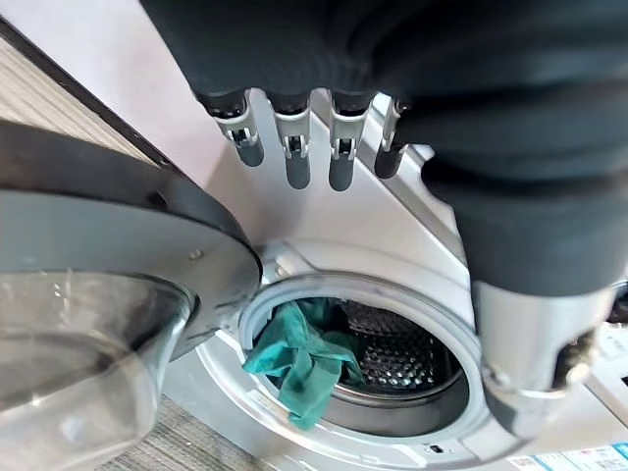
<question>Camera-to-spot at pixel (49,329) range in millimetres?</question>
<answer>161</answer>
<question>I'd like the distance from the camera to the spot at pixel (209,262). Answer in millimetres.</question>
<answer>212</answer>
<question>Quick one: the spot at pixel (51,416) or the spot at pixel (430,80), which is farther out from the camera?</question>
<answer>spot at pixel (51,416)</answer>
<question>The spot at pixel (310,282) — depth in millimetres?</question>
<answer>349</answer>
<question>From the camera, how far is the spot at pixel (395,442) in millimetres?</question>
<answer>474</answer>
